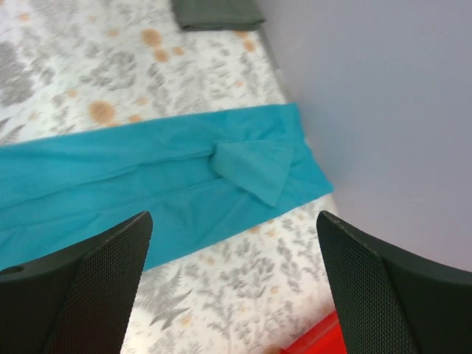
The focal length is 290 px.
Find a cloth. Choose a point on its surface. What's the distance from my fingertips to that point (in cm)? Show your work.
Where the fingertips would meet: pixel (233, 217), depth ~ 14.9 cm
Cloth: pixel (71, 186), depth ~ 41.9 cm
Ahead = object depth - fingertip depth = 41.9 - 14.9 = 27.0 cm
Right of the fingertips ~ -23.9 cm
Down from the fingertips ~ -1.0 cm
Total distance = sqrt(ahead**2 + right**2 + down**2) = sqrt(27.0**2 + (-23.9)**2 + (-1.0)**2) = 36.1 cm
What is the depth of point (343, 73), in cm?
50.9
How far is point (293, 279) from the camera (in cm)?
53.1
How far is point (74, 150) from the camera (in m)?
0.434
